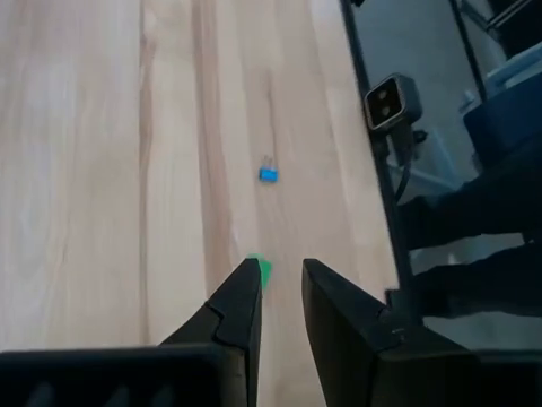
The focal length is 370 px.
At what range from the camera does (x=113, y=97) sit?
0.908ft

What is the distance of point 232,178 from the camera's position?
0.295 m

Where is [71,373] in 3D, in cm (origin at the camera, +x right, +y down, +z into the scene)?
(-2.0, 1.7, 3.5)

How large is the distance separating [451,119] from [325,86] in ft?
5.734

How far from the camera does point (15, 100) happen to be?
9.63 inches

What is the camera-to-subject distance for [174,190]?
270mm

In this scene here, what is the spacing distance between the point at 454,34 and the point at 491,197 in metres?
1.600

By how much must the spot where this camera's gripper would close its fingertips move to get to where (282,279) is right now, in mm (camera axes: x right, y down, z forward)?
(5, 38, 171)

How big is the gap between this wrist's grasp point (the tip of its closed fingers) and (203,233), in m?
0.167

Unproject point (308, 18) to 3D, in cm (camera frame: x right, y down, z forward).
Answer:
(4.1, -20.4, 40.8)

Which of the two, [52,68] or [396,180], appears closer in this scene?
[52,68]

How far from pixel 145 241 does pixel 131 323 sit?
55 millimetres

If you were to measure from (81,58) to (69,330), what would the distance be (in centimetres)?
20.3

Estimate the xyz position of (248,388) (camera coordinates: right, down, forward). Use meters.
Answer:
(-0.004, 0.032, 0.063)

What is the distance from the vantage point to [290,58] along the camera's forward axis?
14.77 inches

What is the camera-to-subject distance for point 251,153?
312 millimetres

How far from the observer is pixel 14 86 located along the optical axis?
247 mm

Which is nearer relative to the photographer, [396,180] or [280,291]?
[280,291]

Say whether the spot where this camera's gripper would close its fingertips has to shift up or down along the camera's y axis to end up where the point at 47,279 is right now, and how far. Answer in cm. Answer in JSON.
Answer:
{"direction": "down", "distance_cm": 2.6}

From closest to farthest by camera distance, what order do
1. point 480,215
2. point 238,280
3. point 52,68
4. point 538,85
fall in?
point 238,280 → point 52,68 → point 480,215 → point 538,85

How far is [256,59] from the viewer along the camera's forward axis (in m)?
0.354

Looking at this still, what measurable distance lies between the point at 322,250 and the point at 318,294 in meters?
0.221

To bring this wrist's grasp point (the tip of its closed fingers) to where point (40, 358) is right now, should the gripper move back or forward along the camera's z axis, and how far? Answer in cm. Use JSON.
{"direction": "back", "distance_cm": 7.5}

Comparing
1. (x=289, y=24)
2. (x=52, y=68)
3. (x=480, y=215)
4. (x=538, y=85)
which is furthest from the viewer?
(x=538, y=85)

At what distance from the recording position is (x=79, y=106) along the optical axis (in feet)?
0.863

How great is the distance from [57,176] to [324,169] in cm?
21.9

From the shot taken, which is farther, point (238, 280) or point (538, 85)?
point (538, 85)
